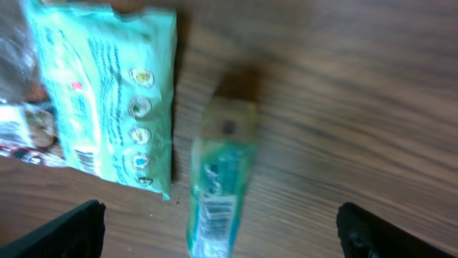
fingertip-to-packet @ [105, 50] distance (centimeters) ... 9.2
